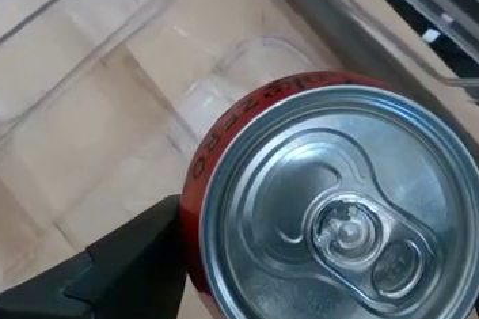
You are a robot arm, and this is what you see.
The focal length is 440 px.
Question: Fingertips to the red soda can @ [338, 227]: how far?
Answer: 2.7 centimeters

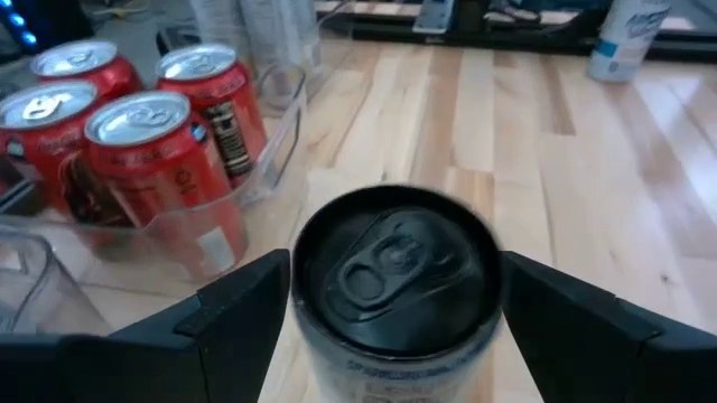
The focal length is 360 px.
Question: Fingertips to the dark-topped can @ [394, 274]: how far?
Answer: 1.3 centimeters

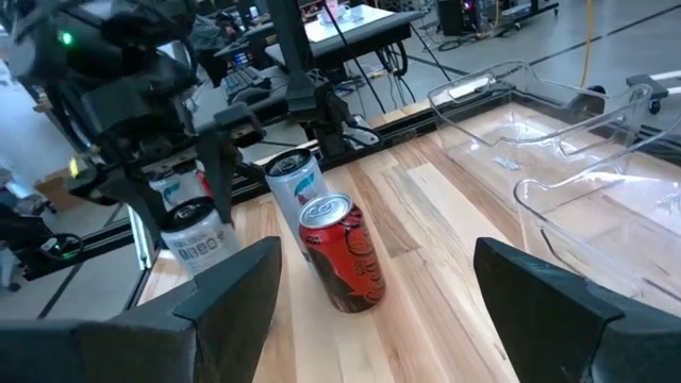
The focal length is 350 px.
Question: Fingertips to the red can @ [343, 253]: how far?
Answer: 21.8 centimeters

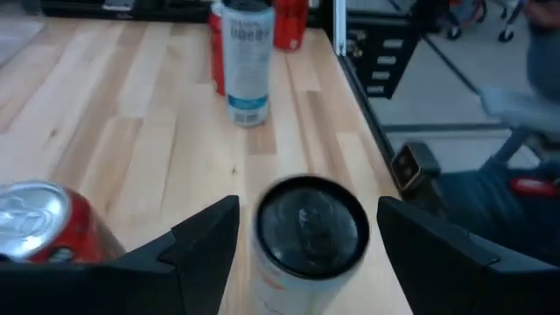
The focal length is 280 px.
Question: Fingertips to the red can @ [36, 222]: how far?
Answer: 15.1 centimeters

